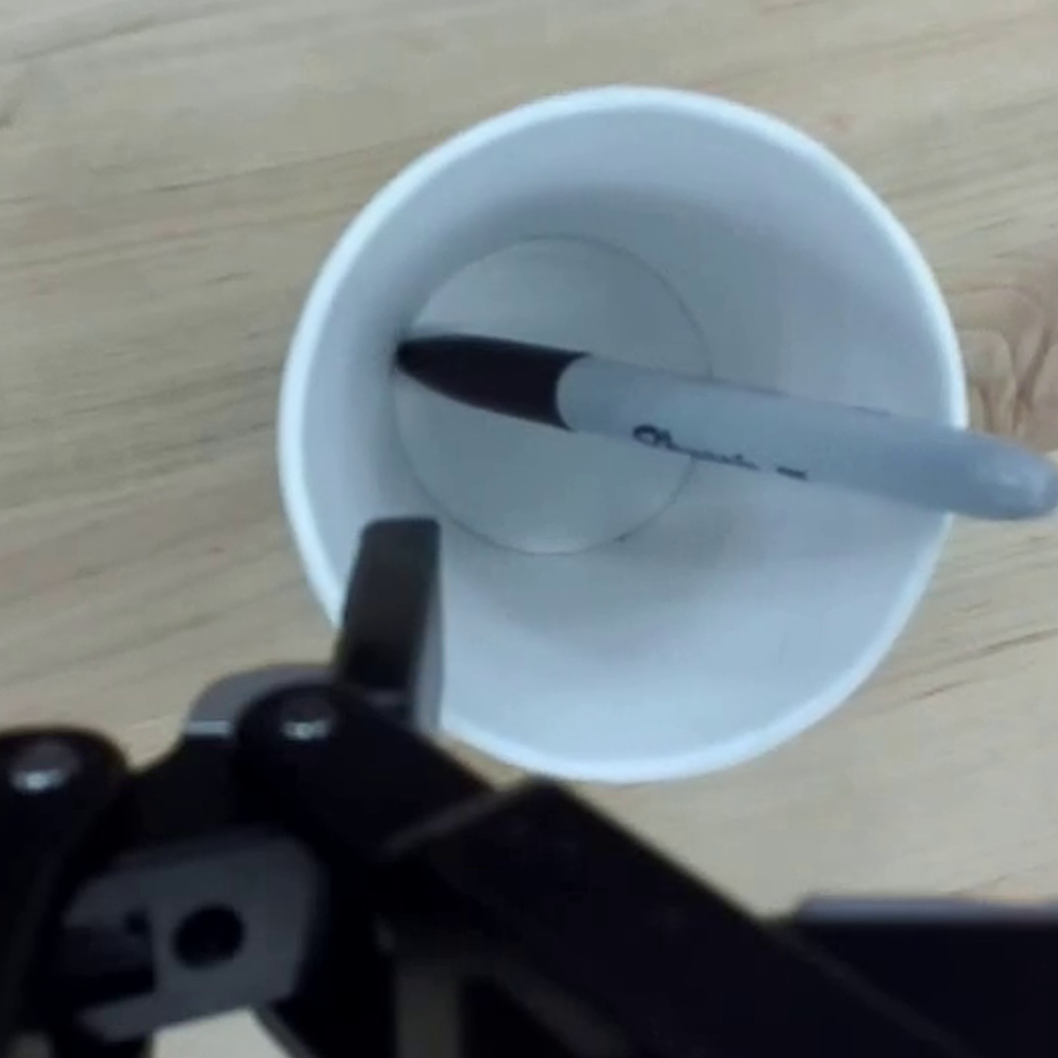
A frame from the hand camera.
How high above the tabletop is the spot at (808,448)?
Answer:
It's 101 millimeters up.
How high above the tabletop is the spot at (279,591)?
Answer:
Its height is 0 millimeters.
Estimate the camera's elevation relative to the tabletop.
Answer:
The camera is at 292 millimeters.
